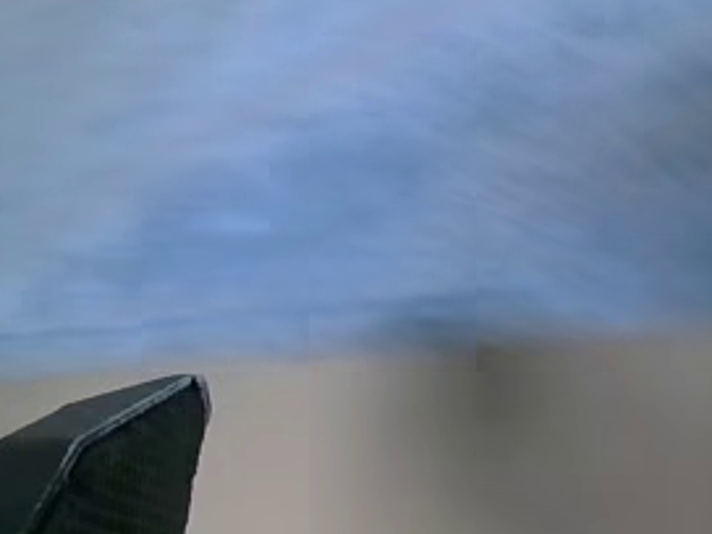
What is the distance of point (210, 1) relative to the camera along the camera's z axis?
20.7 cm

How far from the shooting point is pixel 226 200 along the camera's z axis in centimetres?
17.5

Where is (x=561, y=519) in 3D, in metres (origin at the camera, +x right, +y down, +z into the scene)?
(0.023, 0.028, 0.112)

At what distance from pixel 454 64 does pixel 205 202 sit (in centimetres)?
5.0

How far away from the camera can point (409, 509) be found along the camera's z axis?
0.123 metres

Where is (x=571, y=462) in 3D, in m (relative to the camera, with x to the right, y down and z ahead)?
(0.025, 0.022, 0.114)

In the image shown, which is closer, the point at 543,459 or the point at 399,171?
the point at 543,459

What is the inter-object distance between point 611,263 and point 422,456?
1.30 inches

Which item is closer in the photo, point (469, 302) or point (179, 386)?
point (179, 386)

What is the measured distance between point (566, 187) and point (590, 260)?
0.47 inches

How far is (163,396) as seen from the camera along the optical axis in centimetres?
9.4

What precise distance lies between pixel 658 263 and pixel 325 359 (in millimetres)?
50

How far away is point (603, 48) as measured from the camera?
13.9cm

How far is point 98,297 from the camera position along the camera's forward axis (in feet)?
0.609

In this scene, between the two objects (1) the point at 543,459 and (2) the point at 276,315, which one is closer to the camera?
(1) the point at 543,459

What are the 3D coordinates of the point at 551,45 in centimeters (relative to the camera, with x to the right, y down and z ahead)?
(2.8, -3.1, 14.5)

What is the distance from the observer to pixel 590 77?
0.138 meters

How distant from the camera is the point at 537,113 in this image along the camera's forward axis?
14.1 cm

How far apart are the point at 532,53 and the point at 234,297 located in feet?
0.192

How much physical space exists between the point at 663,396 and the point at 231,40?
0.381ft

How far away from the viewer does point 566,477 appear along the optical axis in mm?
114
